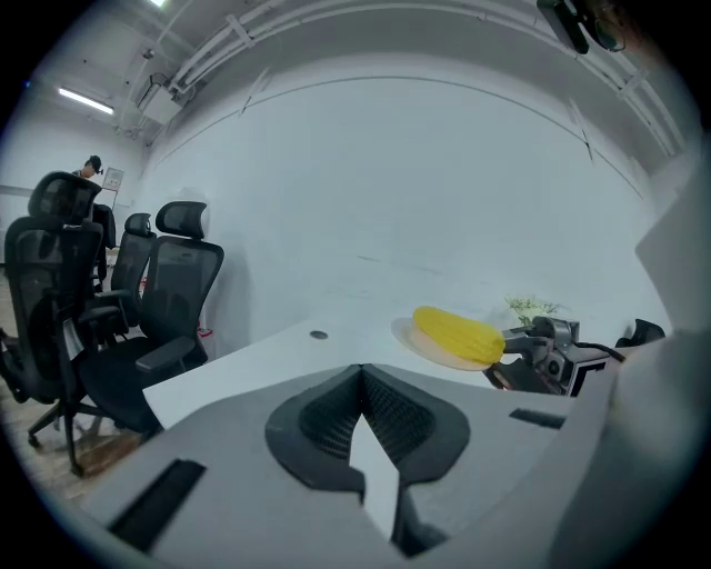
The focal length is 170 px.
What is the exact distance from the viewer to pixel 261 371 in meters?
0.330

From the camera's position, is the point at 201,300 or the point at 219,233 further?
the point at 219,233

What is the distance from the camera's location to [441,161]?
58.4 cm

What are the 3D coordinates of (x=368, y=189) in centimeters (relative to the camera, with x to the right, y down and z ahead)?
(4.5, -40.5, 66.1)

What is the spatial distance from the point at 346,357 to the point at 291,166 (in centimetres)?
93.8

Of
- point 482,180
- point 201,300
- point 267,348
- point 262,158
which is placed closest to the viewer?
point 267,348

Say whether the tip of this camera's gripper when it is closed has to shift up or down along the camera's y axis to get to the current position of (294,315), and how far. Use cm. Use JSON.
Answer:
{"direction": "down", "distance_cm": 9.4}

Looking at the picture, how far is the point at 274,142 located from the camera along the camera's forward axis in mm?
771

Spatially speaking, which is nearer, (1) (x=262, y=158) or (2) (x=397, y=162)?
(2) (x=397, y=162)

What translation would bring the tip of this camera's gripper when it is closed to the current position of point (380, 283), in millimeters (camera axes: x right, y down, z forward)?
(83, -54, 556)

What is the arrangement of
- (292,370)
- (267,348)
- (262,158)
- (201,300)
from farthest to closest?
1. (262,158)
2. (201,300)
3. (267,348)
4. (292,370)

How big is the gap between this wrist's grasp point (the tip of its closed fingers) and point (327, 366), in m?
0.365

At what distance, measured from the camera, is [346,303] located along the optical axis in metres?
0.702

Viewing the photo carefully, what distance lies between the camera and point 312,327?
0.658 metres

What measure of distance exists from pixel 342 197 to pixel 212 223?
0.947 metres

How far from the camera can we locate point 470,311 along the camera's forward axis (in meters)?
0.587

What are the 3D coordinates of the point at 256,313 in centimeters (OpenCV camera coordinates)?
(-54.8, 16.2, 82.0)

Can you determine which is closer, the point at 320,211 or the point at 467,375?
the point at 467,375

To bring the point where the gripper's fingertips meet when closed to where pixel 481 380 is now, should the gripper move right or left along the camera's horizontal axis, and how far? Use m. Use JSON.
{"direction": "right", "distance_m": 0.398}

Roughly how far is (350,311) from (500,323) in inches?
24.86

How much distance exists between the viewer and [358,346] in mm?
577

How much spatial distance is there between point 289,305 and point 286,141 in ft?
3.040

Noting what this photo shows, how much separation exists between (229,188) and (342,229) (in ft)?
2.930

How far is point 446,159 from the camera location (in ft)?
1.898

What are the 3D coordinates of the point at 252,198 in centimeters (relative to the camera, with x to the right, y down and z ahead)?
(-60.0, -49.1, 80.9)

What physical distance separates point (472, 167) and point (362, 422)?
0.946 metres

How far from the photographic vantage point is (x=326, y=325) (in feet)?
2.336
